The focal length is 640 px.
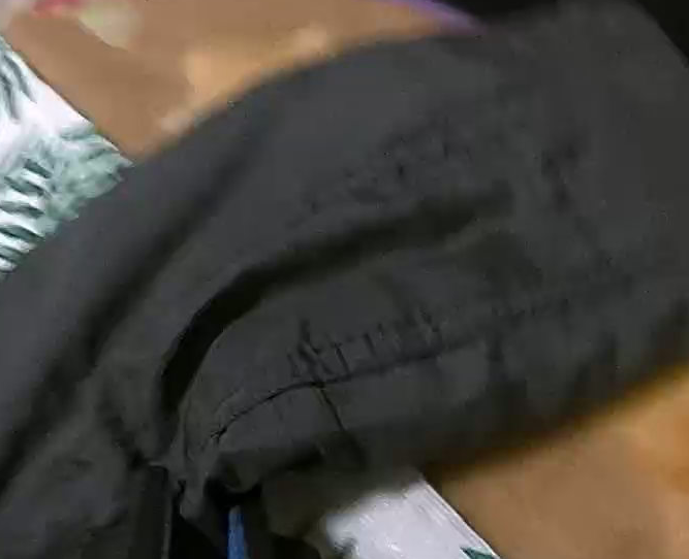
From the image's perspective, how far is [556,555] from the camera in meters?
0.113

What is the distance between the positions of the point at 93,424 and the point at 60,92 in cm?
18.7

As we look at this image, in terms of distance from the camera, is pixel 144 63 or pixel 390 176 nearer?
pixel 390 176

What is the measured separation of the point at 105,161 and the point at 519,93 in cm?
14.5

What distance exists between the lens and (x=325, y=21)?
24.6 cm

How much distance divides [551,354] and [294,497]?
0.059 metres

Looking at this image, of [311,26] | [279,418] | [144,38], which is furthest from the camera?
[144,38]

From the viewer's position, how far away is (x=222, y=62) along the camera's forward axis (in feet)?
0.799

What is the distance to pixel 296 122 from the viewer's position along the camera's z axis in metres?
0.169

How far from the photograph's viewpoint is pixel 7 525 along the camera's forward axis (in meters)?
0.129

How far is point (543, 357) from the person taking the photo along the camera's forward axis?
0.122 m

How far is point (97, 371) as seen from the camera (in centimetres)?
14.1

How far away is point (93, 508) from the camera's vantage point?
0.126 meters

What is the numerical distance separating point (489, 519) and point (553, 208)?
0.068m

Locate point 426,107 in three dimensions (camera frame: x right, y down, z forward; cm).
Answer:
(2.3, -4.5, 16.2)

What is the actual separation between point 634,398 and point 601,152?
0.191 feet

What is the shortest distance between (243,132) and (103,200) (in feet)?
0.141

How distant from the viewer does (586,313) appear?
0.412 ft

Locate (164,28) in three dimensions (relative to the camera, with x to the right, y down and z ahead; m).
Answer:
(-0.080, -0.121, 0.276)

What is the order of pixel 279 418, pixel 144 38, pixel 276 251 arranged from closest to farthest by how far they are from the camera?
pixel 279 418 → pixel 276 251 → pixel 144 38

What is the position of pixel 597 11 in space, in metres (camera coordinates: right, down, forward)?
(0.085, -0.085, 0.181)
